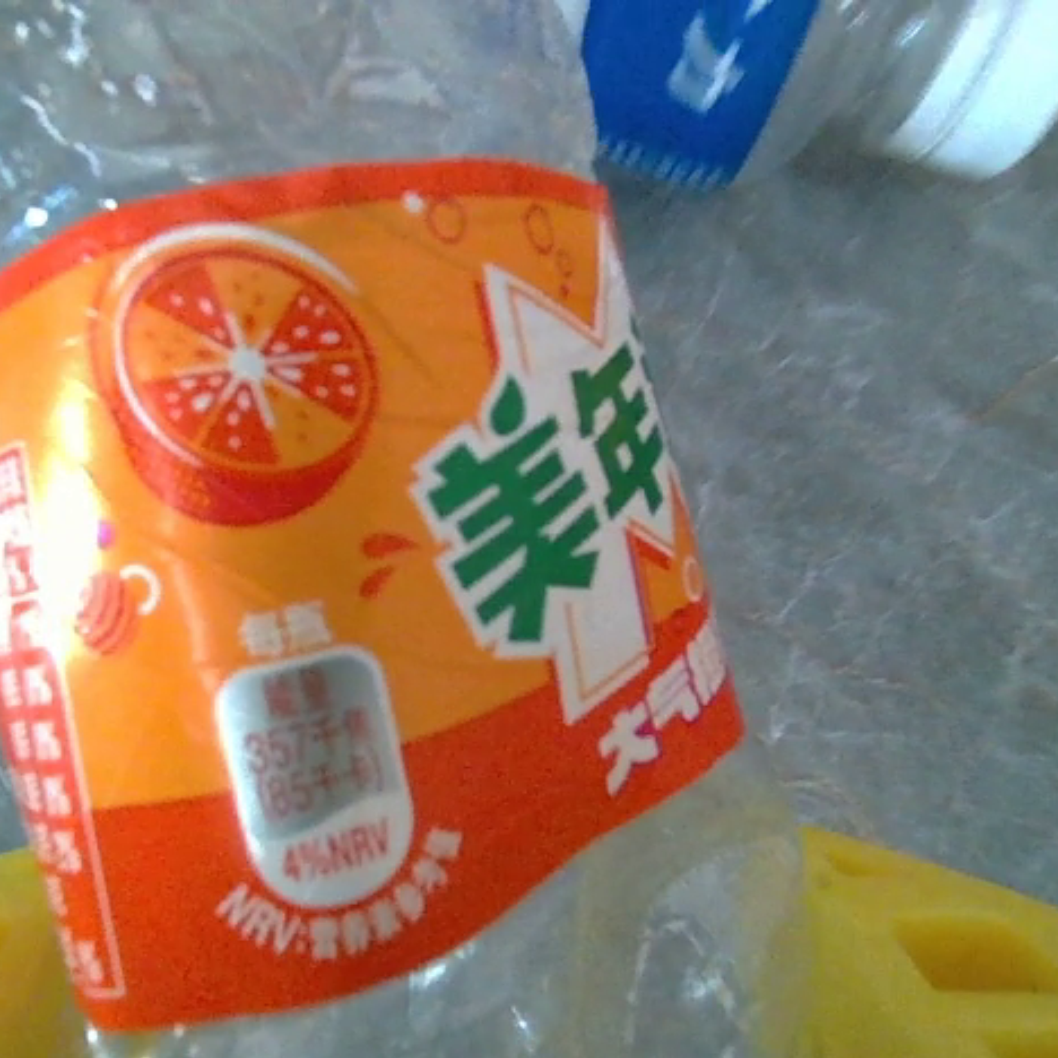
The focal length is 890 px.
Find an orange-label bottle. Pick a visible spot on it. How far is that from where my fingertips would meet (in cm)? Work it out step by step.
Where the fingertips would meet: pixel (457, 867), depth ≈ 9.3 cm
Orange-label bottle: pixel (297, 473), depth ≈ 5.6 cm
Forward = object depth - fingertip depth = 5.6 - 9.3 = -3.7 cm
Right of the fingertips ≈ -1.0 cm
Down from the fingertips ≈ -3.9 cm
Total distance = √(forward² + right² + down²) = √((-3.7)² + (-1.0)² + (-3.9)²) = 5.5 cm
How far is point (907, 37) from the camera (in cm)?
13.6
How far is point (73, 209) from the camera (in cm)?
5.8
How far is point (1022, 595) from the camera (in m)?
0.172
